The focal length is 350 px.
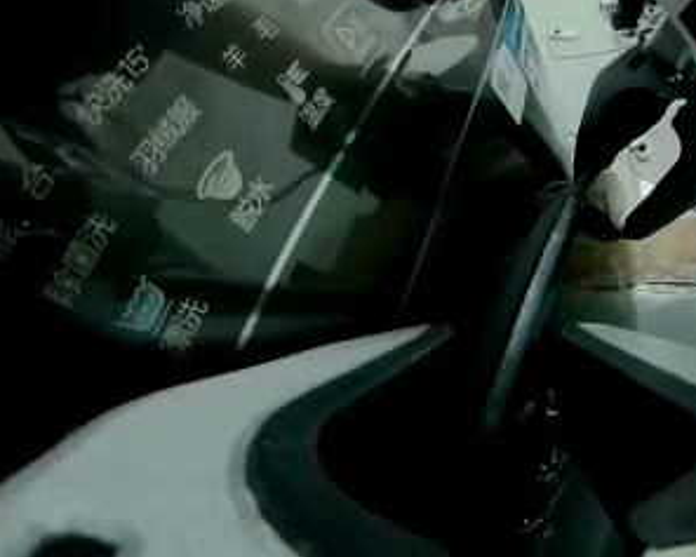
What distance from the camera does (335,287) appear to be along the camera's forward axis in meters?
0.116

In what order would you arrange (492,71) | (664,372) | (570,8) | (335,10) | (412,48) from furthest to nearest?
(570,8)
(492,71)
(412,48)
(335,10)
(664,372)

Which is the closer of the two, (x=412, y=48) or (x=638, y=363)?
(x=638, y=363)

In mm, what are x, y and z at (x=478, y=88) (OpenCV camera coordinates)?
(54, -85, 138)

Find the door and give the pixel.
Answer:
(530, 290)

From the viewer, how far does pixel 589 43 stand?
50.64 inches

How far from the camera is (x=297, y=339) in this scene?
0.112 metres

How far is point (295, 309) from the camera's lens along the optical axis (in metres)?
0.109

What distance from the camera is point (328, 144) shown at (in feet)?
0.305

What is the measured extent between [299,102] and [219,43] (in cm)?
2.4

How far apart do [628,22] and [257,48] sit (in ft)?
6.701

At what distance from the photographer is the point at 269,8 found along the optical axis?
0.251 feet

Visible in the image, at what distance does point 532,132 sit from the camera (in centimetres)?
17.7

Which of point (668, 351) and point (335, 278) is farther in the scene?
point (335, 278)

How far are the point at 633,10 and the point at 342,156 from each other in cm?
198.6

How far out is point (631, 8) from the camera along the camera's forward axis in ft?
3.213

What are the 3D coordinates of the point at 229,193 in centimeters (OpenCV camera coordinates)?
(-2.6, -1.6, 7.9)

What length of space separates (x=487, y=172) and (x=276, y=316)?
104 mm
